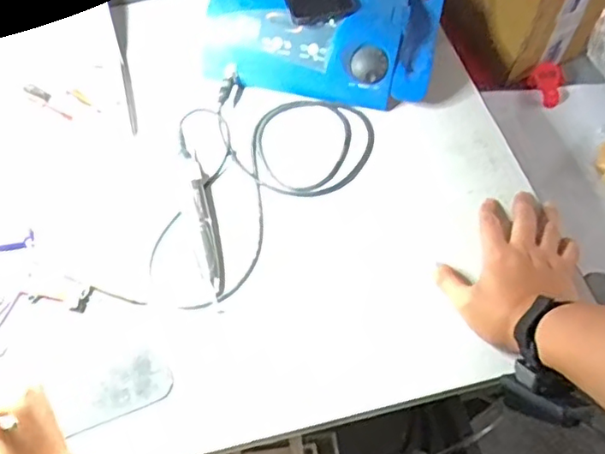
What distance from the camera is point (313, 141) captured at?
2.229 ft

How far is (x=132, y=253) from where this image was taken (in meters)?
0.594

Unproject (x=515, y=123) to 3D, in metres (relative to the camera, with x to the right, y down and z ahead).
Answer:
(0.301, -0.146, 0.853)

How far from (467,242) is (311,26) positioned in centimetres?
30.6

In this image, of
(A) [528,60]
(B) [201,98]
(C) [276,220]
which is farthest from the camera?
(A) [528,60]

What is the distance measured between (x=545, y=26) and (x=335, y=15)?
313mm

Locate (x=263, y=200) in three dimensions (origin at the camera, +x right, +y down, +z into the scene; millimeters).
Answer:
(-42, -28, 637)

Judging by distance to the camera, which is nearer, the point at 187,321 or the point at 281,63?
the point at 187,321

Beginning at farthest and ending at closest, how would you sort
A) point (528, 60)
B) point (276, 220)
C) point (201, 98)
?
point (528, 60) → point (201, 98) → point (276, 220)

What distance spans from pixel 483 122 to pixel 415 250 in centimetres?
21.4

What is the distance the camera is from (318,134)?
2.256ft

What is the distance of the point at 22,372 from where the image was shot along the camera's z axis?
0.532 metres

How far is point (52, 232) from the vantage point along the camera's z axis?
60.5 cm

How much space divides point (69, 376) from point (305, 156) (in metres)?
0.336

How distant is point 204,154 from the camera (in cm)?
65.8

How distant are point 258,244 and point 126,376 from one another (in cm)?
18.2

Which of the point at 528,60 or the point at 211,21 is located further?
the point at 528,60

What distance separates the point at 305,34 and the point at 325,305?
1.050ft

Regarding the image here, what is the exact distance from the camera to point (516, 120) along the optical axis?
852mm

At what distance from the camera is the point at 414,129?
712 millimetres

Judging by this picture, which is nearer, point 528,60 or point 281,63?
point 281,63

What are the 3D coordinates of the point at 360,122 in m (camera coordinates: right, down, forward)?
(0.068, -0.123, 0.696)

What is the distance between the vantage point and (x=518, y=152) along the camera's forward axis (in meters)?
0.845
